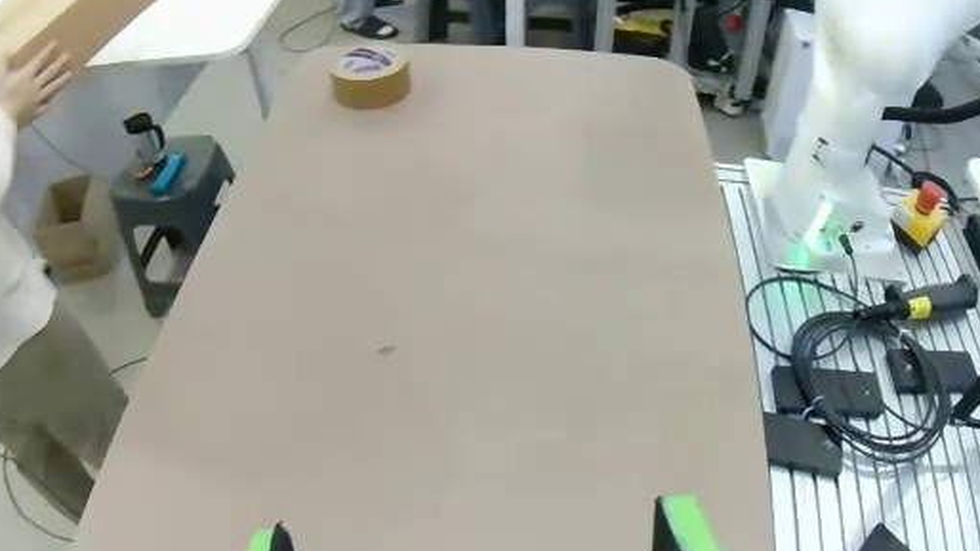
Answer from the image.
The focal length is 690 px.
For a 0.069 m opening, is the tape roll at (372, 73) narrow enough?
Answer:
no
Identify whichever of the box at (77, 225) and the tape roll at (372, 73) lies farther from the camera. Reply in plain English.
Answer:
The box is the farther one.
